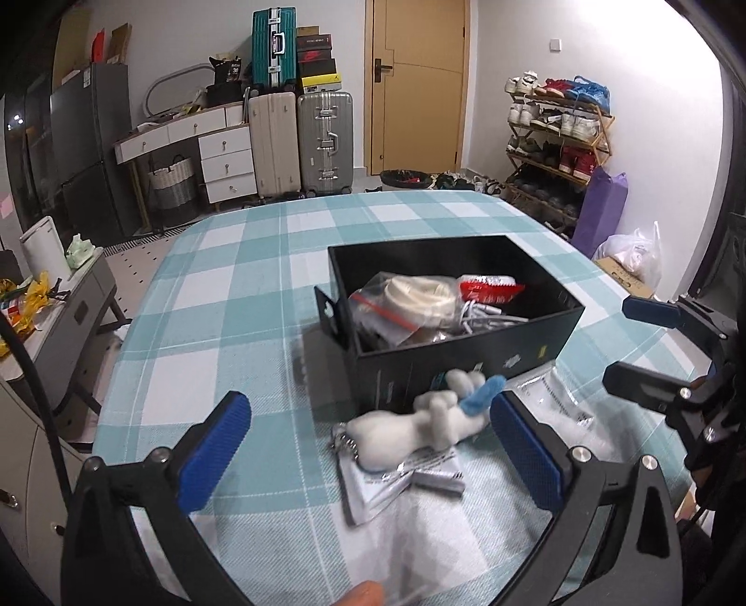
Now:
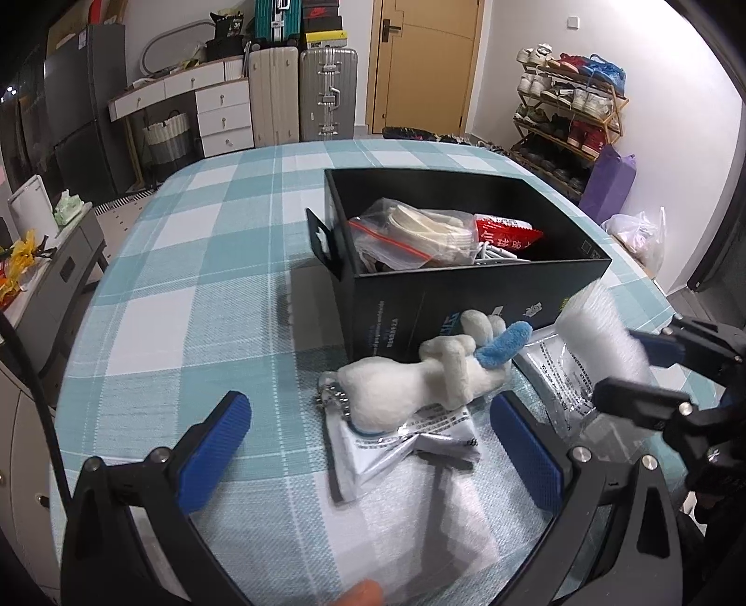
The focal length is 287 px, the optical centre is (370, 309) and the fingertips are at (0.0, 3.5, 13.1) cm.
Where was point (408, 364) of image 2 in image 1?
[404, 415]
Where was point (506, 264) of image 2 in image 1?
[480, 331]
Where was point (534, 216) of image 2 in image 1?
[517, 270]
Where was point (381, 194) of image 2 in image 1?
[378, 265]
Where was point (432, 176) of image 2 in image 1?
[422, 245]
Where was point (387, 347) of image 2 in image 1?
[387, 402]
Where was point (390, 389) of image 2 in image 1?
[389, 436]
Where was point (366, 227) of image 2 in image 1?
[366, 299]
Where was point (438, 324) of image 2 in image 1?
[428, 381]
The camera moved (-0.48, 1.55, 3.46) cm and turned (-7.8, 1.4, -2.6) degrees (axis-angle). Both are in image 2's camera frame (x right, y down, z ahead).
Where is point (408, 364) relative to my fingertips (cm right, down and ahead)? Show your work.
Match in image 1: (404, 415)
Lens distortion: small
Corrected for the turn = (404, 415) rotated by (7.8, -1.4, 2.6) degrees = (392, 373)
Shift in x = 392 - 408 = -16 px
Pixels from centre = 392 - 370 = 22 px
Depth = (focal length · move right - pixels from centre · move ahead) / shift = (287 · (-0.48) - 22 · 3.46) / (-16) = (-137.76 - 76.12) / (-16) = -213.88 / (-16) = 13.4 cm
Right of the camera = (x - centre x) · depth / focal length = (408 - 370) · 13.4 / 287 = 1.8 cm
Down from the camera = (y - centre y) · depth / focal length = (364 - 309) · 13.4 / 287 = 2.6 cm
Offset = (right, down, depth) - fingertips = (1.8, 2.6, 13.4) - (0.0, 3.5, 13.1) = (1.8, -0.9, 0.3) cm
Between the fingers? maybe
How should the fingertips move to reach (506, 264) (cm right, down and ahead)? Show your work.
Match in image 1: (480, 331)
Lens distortion: too large to triangulate
Depth ≈ 12.3 cm
Right of the camera ≈ 6.3 cm
Down from the camera ≈ -2.1 cm
Offset = (right, down, depth) - fingertips = (6.3, -2.1, 12.3) - (0.0, 3.5, 13.1) = (6.3, -5.6, -0.8) cm
Between the fingers? no
